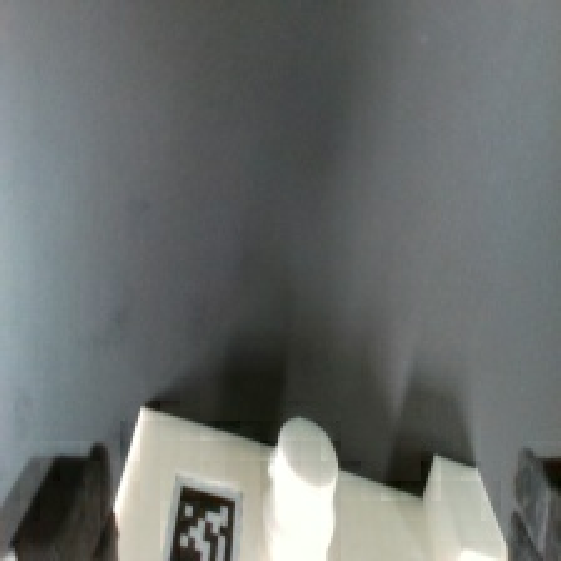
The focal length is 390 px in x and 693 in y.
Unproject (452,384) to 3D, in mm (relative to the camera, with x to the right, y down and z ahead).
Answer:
(68, 25, 160)

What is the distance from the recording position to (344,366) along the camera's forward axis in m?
0.157

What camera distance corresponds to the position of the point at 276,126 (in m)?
0.132

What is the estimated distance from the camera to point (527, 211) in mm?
142

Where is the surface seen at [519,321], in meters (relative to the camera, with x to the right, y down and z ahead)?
(0.091, 0.010, 0.153)

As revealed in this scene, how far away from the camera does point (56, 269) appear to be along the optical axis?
0.143 metres

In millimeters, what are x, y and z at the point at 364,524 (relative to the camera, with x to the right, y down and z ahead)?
(32, 56, 159)

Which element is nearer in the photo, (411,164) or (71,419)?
(411,164)

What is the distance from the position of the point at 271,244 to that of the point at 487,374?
92mm

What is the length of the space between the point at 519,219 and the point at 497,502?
7.7 cm

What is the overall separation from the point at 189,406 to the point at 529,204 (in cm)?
13.4

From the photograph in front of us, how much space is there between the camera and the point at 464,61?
128mm

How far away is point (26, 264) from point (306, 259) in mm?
101

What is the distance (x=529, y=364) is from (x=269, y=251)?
0.107 meters

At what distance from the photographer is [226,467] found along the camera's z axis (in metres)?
0.153

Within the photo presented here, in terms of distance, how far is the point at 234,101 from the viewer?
130 mm

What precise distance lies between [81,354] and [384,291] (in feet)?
0.382

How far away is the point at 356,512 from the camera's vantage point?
161 mm

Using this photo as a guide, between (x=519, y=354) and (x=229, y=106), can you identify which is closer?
(x=229, y=106)

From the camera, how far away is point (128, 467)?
0.143 metres
